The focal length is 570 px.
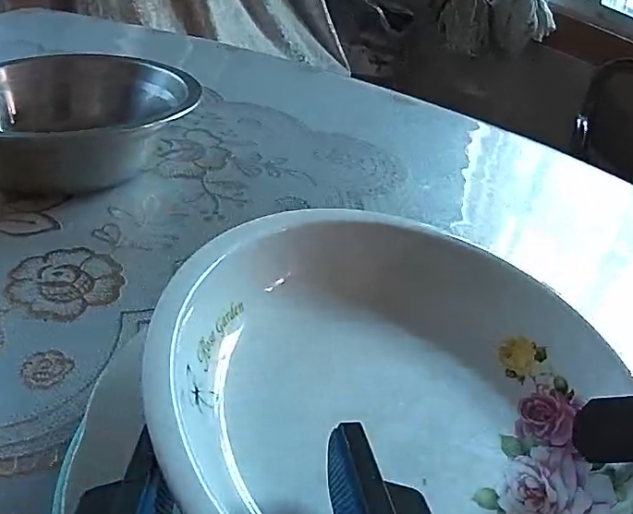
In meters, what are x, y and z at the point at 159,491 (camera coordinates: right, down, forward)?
(-0.028, 0.042, 0.093)

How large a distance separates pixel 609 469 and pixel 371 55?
2.21 meters

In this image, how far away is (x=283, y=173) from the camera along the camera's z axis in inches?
15.14

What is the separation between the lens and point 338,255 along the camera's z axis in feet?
0.59

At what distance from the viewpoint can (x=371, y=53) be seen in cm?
217.3

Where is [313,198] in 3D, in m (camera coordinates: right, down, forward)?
(-0.002, -0.037, 0.360)

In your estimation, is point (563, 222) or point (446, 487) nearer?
point (446, 487)

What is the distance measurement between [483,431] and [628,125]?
6.865ft

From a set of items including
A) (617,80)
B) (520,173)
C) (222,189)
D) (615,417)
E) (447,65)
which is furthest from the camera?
(447,65)

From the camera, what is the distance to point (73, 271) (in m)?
0.25

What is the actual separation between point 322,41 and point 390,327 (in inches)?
62.30

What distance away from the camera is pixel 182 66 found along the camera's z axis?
0.58 meters

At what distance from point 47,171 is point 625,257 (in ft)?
1.33

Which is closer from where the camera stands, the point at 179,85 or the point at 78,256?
the point at 78,256

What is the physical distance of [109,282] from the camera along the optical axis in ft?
0.82

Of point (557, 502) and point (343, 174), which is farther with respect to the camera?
point (343, 174)

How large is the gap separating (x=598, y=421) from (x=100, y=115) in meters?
0.35

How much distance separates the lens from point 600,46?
188.3 cm

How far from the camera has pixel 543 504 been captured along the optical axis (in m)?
0.14

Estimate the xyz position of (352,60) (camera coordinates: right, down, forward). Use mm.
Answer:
(158, -796, 2207)

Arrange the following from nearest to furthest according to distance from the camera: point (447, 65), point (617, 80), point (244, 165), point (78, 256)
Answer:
point (78, 256) → point (244, 165) → point (617, 80) → point (447, 65)

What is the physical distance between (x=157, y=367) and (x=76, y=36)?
68.8cm

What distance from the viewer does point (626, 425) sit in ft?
0.43
